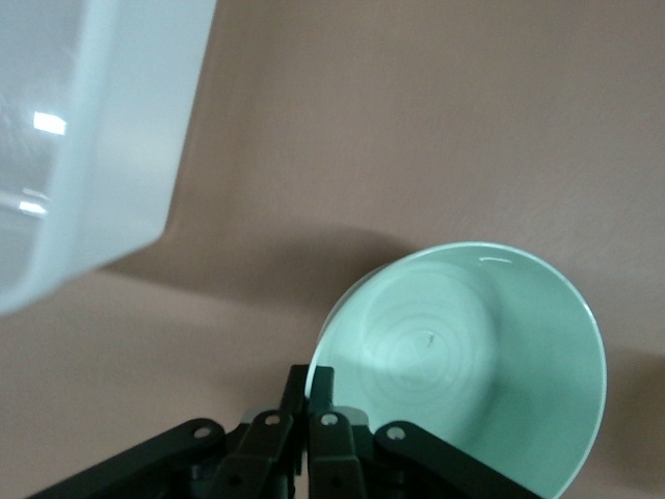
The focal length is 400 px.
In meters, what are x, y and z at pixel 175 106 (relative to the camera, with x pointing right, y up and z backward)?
(-0.064, 0.058, -0.159)

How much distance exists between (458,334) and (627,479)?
13.5 centimetres

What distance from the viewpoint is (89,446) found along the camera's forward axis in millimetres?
197

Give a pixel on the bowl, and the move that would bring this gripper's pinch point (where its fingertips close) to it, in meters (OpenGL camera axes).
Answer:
[467, 353], offset (0.074, 0.014, -0.031)

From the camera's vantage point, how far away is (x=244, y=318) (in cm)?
19.7

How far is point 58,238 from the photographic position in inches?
3.73

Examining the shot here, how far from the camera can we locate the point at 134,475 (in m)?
0.093

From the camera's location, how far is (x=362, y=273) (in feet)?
0.656

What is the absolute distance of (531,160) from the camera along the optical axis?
0.658 feet

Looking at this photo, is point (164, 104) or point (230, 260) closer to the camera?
point (164, 104)

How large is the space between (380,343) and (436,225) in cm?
6.4

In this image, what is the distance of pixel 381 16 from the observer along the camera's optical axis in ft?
0.621

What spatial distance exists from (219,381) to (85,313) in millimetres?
72

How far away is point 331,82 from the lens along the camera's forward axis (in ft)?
0.624

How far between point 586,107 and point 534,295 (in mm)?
106

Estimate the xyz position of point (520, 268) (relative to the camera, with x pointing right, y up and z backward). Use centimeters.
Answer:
(7.4, -0.6, -16.0)

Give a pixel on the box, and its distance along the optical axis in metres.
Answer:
(84, 135), 0.094 metres

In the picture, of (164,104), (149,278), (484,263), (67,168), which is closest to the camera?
(67,168)

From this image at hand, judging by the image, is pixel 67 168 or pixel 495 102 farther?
pixel 495 102
